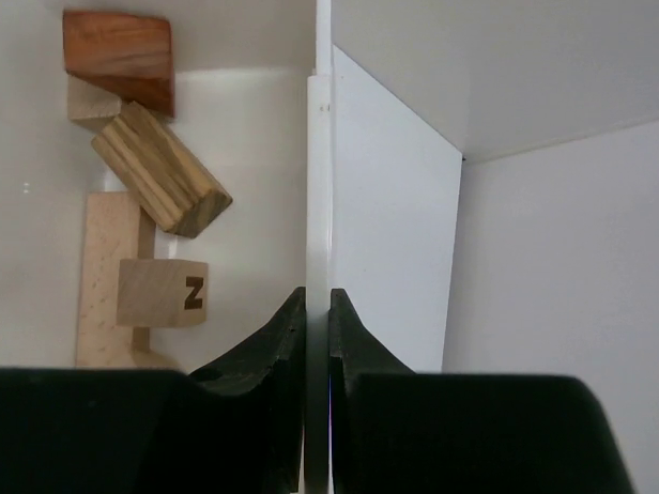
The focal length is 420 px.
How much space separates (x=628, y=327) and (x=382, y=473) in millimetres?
466

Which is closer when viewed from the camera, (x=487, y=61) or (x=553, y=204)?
(x=487, y=61)

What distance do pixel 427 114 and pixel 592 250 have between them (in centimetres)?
23.9

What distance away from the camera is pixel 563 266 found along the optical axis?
0.457 metres

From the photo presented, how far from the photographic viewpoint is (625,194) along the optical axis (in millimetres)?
432

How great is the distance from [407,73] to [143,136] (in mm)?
346

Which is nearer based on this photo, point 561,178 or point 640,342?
point 640,342

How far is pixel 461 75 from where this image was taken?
0.425 metres

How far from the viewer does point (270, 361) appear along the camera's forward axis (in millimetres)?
82

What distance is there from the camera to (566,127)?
0.469 m

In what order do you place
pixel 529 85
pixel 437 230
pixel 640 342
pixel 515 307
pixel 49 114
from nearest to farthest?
pixel 49 114 < pixel 640 342 < pixel 529 85 < pixel 515 307 < pixel 437 230

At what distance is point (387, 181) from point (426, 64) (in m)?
0.124

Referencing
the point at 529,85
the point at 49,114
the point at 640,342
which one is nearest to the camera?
the point at 49,114

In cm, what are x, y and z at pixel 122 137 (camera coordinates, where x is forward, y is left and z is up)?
(16.3, 8.1, 4.3)

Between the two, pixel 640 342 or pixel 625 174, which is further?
pixel 625 174

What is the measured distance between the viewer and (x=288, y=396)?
2.52 inches

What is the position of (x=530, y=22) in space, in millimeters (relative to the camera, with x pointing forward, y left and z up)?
(344, -168, 188)

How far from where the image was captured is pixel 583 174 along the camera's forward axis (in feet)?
1.548

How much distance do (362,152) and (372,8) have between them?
0.132 metres

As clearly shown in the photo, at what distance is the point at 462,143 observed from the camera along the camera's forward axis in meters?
0.547

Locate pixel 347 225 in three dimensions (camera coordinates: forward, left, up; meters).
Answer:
(0.408, -0.017, 0.021)

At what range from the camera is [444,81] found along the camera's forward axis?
1.443 ft

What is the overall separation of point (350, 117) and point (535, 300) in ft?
0.946
